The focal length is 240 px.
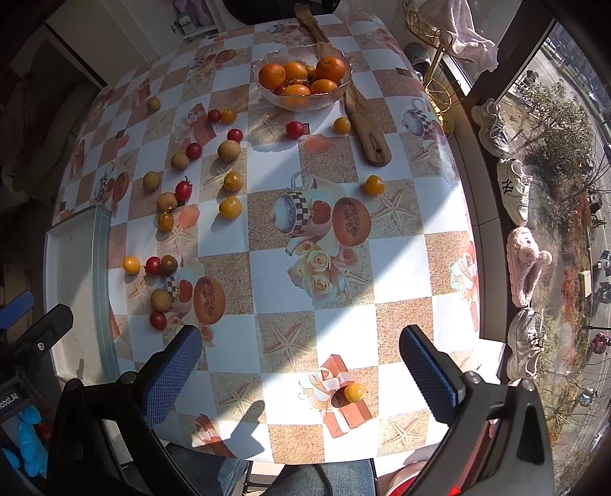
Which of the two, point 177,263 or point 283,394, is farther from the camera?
point 177,263

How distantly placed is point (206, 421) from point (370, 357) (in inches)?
8.44

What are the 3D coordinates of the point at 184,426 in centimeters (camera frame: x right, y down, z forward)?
(-15.2, 22.0, 22.5)

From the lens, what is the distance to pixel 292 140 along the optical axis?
0.258 metres

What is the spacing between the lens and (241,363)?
233mm

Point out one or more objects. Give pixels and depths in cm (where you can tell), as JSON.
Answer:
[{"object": "long wooden spoon", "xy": [365, 126], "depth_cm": 24.2}, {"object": "cloth", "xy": [464, 33]}, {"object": "pink slipper", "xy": [525, 263]}]

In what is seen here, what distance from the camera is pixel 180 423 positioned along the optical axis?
0.743 feet

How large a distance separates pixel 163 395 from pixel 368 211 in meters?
0.237

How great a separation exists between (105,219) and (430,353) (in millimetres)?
403

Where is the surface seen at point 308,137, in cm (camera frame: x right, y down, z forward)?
(1.1, -14.9, 25.7)

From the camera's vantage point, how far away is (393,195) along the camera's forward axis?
0.778 feet

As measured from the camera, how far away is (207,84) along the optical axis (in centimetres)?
28.7

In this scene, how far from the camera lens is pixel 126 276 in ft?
0.850

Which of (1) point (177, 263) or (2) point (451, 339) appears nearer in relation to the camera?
(2) point (451, 339)

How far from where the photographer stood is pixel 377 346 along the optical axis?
0.725 feet

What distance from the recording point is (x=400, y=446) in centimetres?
19.7

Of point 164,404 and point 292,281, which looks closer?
point 164,404

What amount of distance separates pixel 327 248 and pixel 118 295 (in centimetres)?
29.2
